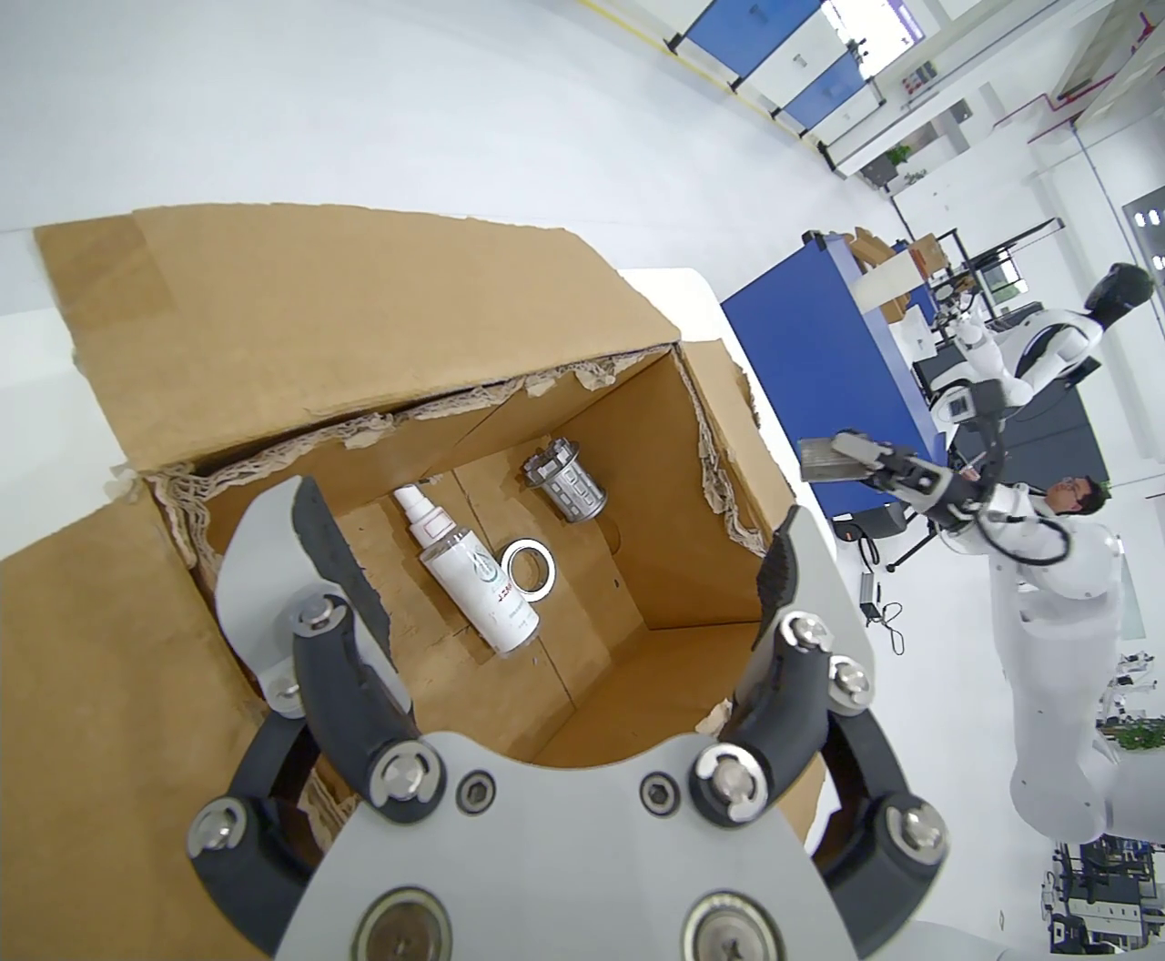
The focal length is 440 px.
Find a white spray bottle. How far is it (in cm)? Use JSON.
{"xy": [468, 571], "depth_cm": 29.0}
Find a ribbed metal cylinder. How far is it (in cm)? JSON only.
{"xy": [567, 488], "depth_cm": 36.4}
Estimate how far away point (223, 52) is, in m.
1.026
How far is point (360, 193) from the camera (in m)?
1.185
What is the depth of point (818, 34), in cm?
373.8
